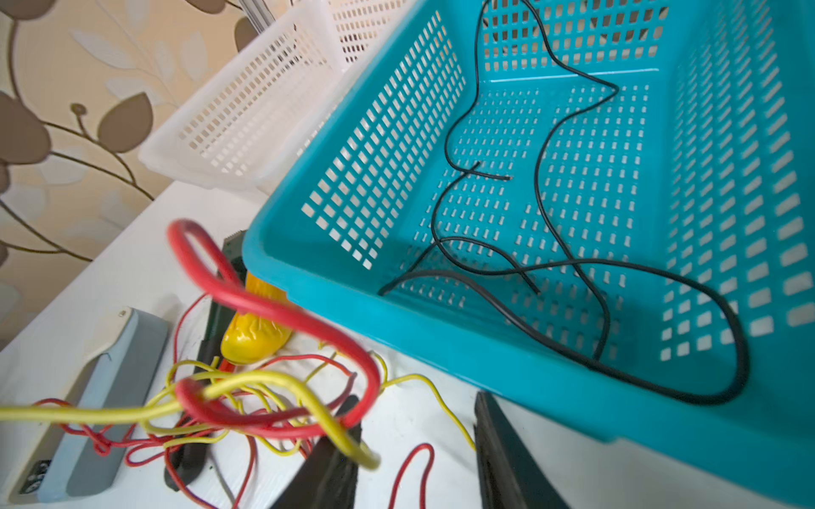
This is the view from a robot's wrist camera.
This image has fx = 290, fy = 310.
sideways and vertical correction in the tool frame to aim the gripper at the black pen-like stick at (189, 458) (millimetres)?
left: 170 / down: 142
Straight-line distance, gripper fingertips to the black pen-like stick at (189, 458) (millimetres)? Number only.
231
